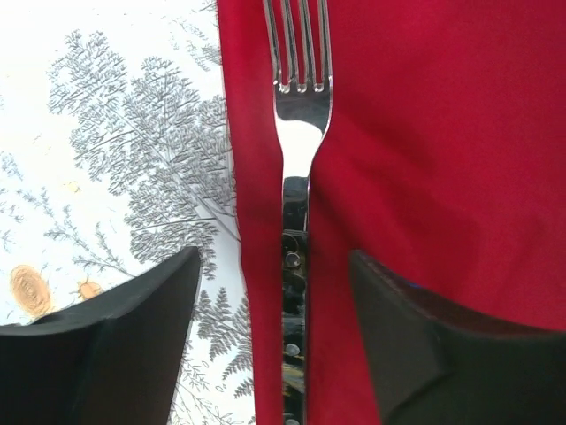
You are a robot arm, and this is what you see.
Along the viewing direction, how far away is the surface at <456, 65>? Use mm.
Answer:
Maybe 123 mm.
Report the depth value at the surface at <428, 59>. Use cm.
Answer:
About 13 cm.
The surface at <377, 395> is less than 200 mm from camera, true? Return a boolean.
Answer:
true
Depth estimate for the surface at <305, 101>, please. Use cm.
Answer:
Its depth is about 14 cm.
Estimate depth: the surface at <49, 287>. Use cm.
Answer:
Depth: 23 cm.
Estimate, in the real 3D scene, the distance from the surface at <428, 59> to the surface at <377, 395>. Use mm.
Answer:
My estimate is 117 mm.
